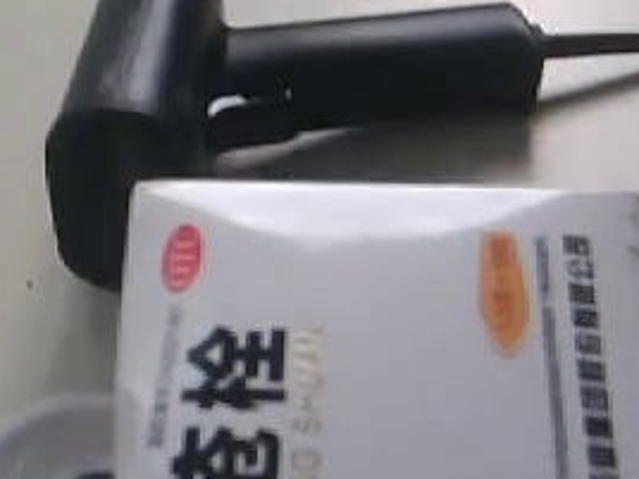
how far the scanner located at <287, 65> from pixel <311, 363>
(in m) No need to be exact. 0.27m
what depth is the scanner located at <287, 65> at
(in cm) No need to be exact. 37cm
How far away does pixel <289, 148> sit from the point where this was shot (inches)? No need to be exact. 16in
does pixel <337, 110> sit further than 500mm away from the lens no
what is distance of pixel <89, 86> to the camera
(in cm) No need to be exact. 32cm
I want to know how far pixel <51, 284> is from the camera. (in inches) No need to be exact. 14in
